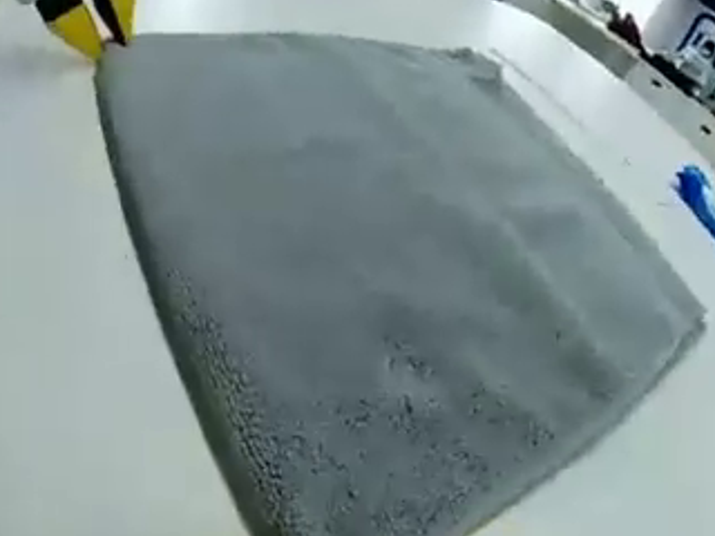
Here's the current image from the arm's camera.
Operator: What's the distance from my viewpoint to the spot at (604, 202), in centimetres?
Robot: 34.5
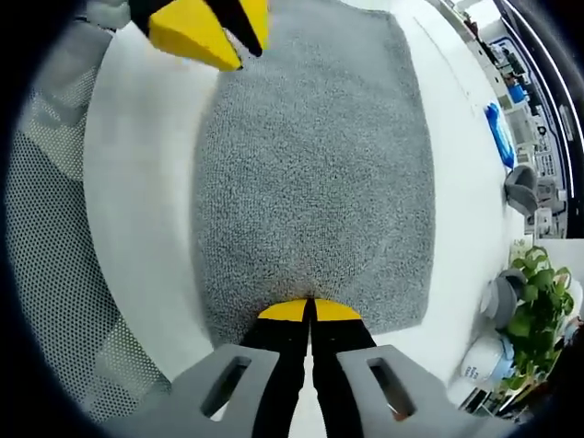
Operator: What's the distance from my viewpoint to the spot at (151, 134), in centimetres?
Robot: 9.7
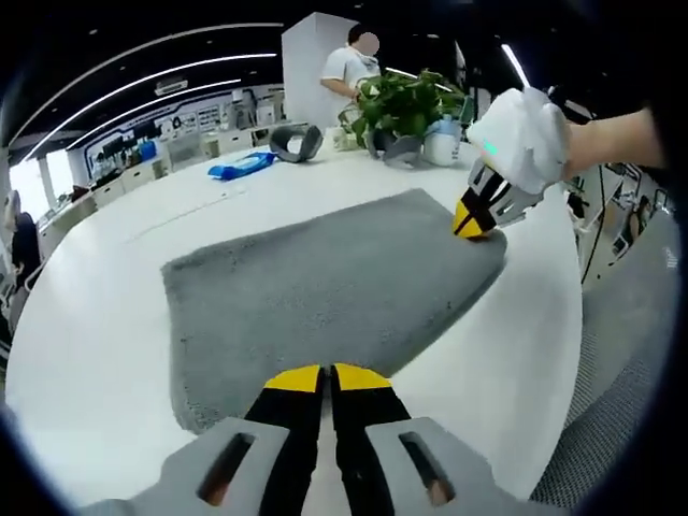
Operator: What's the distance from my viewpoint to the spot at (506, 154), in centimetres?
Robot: 10.4
